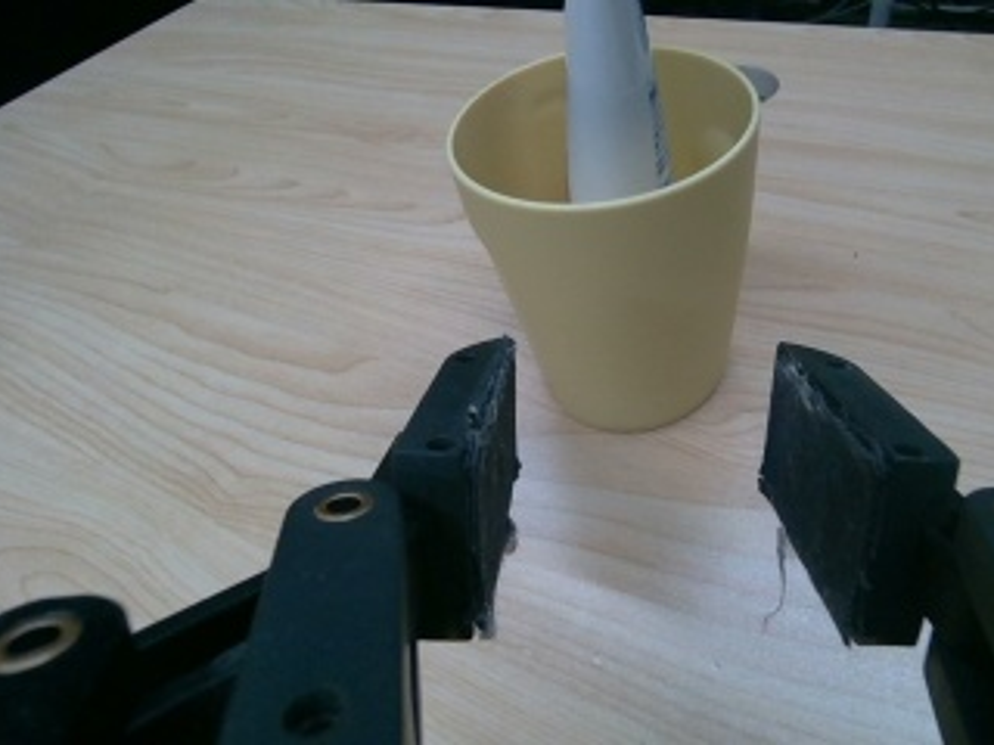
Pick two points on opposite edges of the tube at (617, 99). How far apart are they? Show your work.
Physical size ≈ 2.4 cm
Endpoints: (568, 102), (661, 98)
Size in the image = √((661 - 568)² + (102 - 98)²) = 93 px
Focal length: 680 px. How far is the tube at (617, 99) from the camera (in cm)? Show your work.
Distance = focal length · physical size / size in the image = 680 · 2.4 / 93 = 17.5 cm
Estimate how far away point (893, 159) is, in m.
0.318
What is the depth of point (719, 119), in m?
0.204
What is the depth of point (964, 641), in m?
0.069
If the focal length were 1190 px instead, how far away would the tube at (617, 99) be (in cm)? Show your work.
Distance = focal length · physical size / size in the image = 1190 · 2.4 / 93 = 30.7 cm
